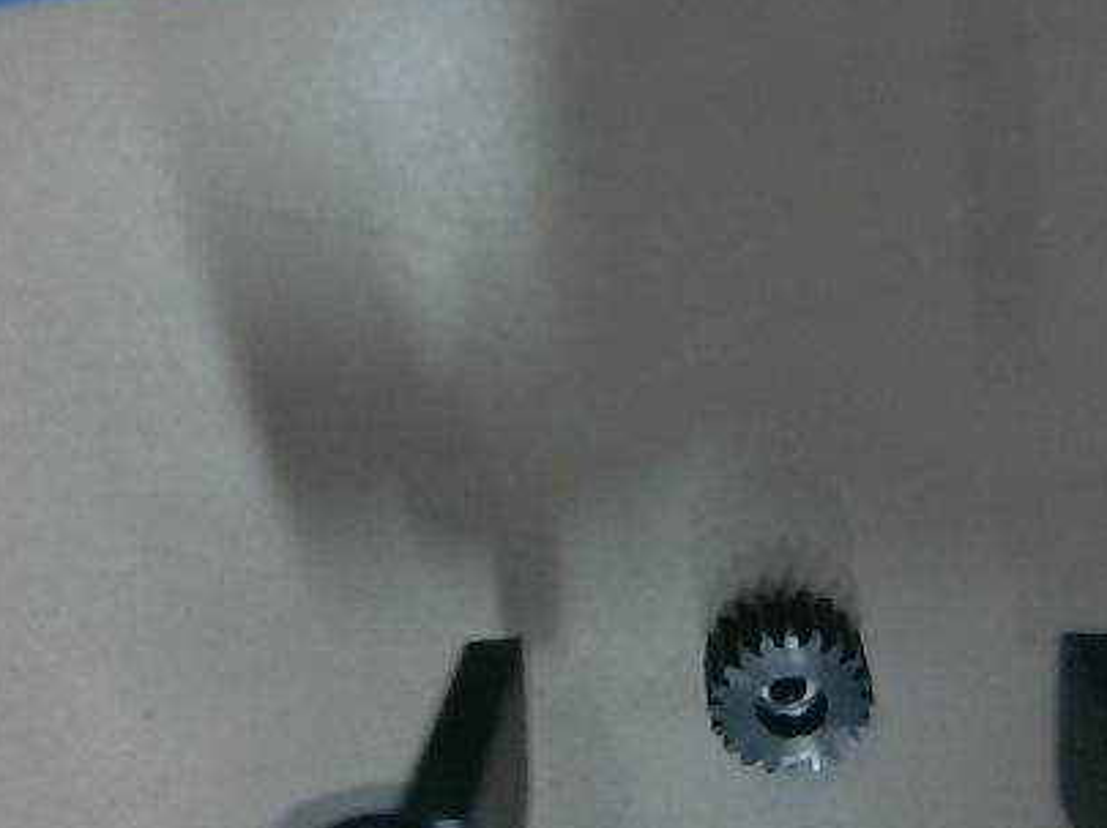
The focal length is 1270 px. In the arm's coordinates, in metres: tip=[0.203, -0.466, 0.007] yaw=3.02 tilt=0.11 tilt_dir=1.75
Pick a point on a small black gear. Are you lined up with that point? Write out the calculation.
Small black gear: pixel (788, 673)
Spot straight below the gripper: (786, 679)
Error right in the picture ~ 0.001 m
Error up in the picture ~ 0.001 m
Picture right, in the arm's axes = (cos(yaw), sin(yaw)) = (cos(3.02), sin(3.02)) = (-0.993, 0.121)
Picture up, in the arm's axes = (-sin(yaw), cos(yaw)) = (-0.121, -0.993)
Move = error right * picture right + error up * picture up = 0.001 * (-0.993, 0.121) + 0.001 * (-0.121, -0.993) = (-0.001, -0.001) m
New position = tip + move = (0.203, -0.466) + (-0.001, -0.001) = (0.202, -0.467) m
Length of the move = sqrt((-0.001)**2 + (-0.001)**2) = 0.001 m
Lined up (within 0.02 m)? 0.001 < 0.02, so yes
